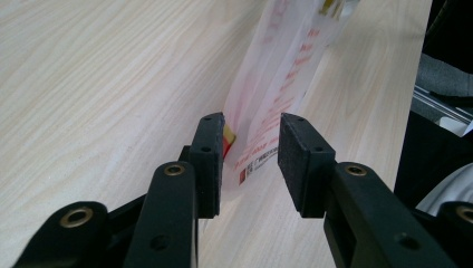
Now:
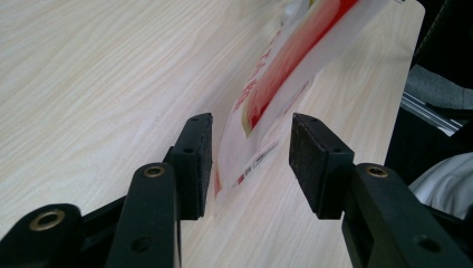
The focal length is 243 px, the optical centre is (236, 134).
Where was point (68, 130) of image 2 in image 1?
[22, 171]
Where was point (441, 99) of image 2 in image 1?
[445, 87]
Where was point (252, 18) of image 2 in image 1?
[239, 19]
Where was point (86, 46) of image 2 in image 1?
[45, 65]
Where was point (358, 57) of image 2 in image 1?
[360, 58]
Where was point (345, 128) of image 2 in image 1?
[349, 145]
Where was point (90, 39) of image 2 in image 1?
[51, 57]
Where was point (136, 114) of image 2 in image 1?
[105, 145]
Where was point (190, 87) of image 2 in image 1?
[168, 108]
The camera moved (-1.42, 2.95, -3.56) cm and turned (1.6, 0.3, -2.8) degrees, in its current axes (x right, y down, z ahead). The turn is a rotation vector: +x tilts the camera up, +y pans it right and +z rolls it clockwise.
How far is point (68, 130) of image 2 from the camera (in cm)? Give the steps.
Match in image 1: (22, 171)
Lens distortion: small
Without the rotation = (22, 171) rotated by (-1.6, -0.3, 2.8) degrees = (17, 168)
Parallax in x = 17 - 68 = -51 px
Pixels from centre = 17 - 236 = -219 px
Depth = (focal length * move right - pixels from centre * move ahead) / parallax = (243 * (-1.42) - (-219) * (-3.56)) / (-51) = (-345.06 - 779.64) / (-51) = -1124.7 / (-51) = 22.1 cm
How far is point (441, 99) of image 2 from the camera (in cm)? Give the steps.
Match in image 1: (445, 87)
Lens distortion: small
Without the rotation = (445, 87) rotated by (-1.6, -0.3, 2.8) degrees = (444, 104)
Parallax in y = 104 - 99 = 5 px, too small to triangulate
Depth ≈ 129.3 cm
